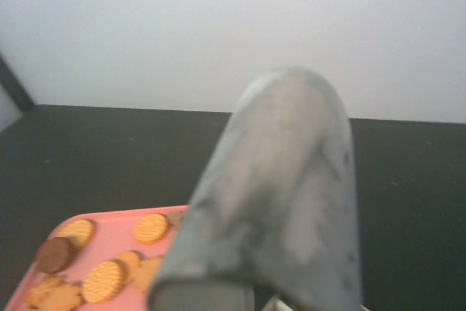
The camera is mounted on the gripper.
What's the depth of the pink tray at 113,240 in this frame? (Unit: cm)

38.7 cm

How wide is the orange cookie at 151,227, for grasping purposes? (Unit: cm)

4.5 cm

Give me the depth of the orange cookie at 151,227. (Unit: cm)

38.9 cm

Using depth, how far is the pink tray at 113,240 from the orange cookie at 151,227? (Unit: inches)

2.2 in

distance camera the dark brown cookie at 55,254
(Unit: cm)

35.0 cm

